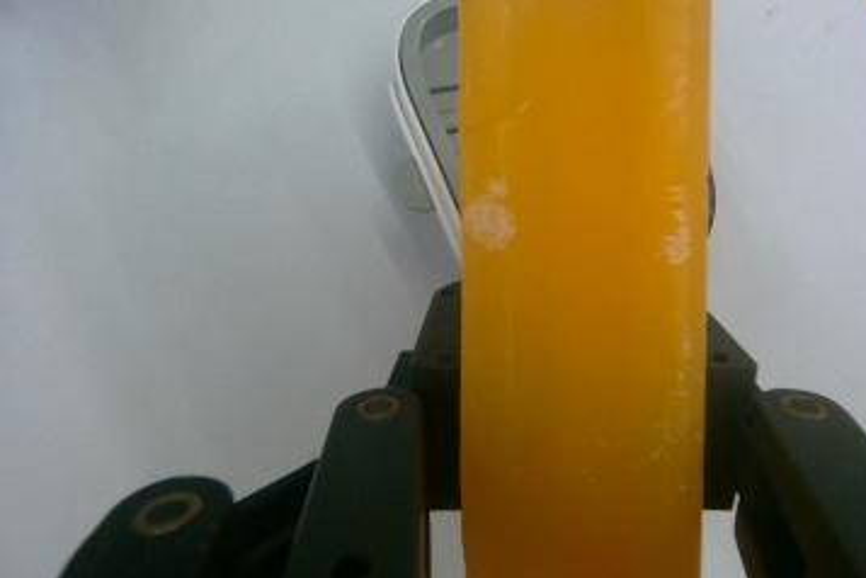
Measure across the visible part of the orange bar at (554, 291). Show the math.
True span ≈ 3.2 cm
Edges: (464, 291), (704, 291)
Span in the image = 704 - 464 = 240 px
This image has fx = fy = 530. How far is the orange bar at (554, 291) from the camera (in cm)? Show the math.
Depth = focal length * true span / span in the image = 530 * 3.2 / 240 = 7.1 cm
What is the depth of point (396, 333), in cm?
20.5
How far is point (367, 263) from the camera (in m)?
0.21
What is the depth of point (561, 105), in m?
0.07
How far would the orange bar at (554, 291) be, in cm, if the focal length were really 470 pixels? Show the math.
Depth = focal length * true span / span in the image = 470 * 3.2 / 240 = 6.3 cm
